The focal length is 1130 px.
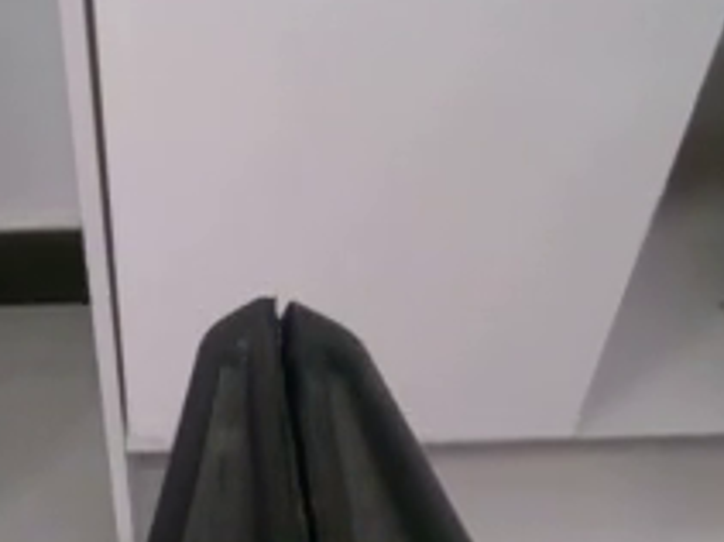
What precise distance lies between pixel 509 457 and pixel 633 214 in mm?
242

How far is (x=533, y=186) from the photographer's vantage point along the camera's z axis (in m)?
0.46

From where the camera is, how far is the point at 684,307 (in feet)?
2.03

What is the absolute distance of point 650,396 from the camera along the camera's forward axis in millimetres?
579

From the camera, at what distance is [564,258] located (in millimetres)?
486

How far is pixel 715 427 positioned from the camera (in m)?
0.57

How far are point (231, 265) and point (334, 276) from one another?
0.04m

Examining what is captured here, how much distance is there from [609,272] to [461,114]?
10.3 centimetres

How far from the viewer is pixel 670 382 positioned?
1.918 feet

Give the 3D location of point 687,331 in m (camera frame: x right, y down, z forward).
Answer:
(0.165, 0.033, 0.608)

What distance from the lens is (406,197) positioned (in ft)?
1.52

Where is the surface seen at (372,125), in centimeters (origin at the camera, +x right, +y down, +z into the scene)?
(0.2, -5.5, 44.1)

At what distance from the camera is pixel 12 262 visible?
747 mm

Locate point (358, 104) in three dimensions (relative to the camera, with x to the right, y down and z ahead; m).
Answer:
(-0.003, -0.062, 0.433)

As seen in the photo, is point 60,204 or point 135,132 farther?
point 60,204

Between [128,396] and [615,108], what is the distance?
246 millimetres

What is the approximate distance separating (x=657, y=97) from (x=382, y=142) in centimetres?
10.0

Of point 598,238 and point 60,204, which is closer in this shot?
point 598,238

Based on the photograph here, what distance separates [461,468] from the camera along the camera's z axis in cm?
66.5

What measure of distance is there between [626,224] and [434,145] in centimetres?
8.8
